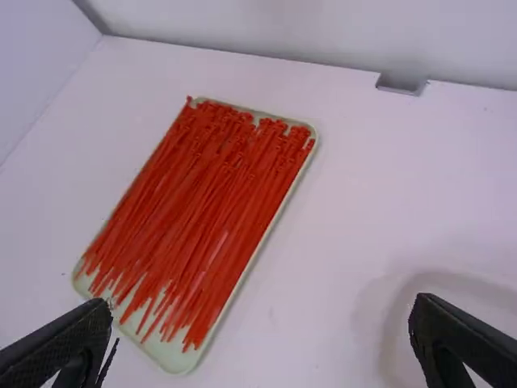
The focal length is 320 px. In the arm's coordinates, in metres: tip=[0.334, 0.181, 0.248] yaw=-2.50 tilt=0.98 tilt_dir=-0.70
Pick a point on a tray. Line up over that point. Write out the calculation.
Tray: pixel (174, 364)
Where the gripper would land: (350, 350)
Offset right in the image ~ -0.212 m
Offset up in the image ~ -0.014 m
Image right, in the arm's axes = (cos(yaw), sin(yaw)) = (cos(-2.50), sin(-2.50)) = (-0.801, -0.598)
Image up, in the arm's axes = (-sin(yaw), cos(yaw)) = (0.598, -0.801)
Move = offset right * image right + offset up * image up = -0.212 * (-0.801, -0.598) + (-0.014) * (0.598, -0.801) = (0.161, 0.138) m
New position = tip + move = (0.334, 0.181) + (0.161, 0.138) = (0.495, 0.319) m
Distance to move = sqrt(0.161**2 + 0.138**2) = 0.212 m
Already lined up (within 0.02 m)? 0.212 >= 0.02, so no
